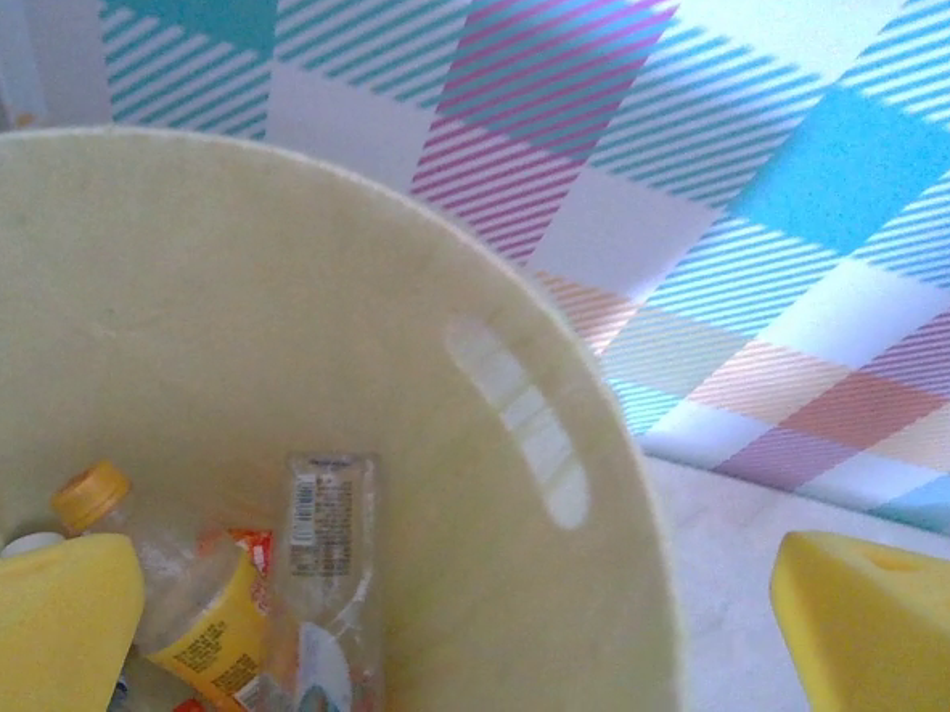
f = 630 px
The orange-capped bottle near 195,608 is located 24 centimeters from the end effector's fingertips.
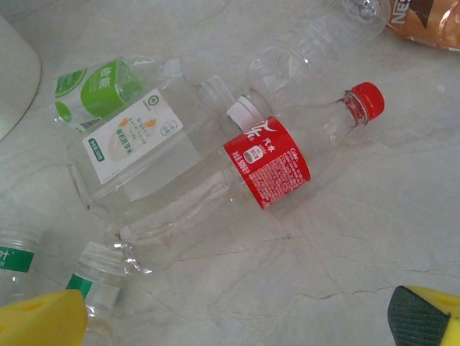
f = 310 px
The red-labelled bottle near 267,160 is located 14 centimeters from the end effector's fingertips.
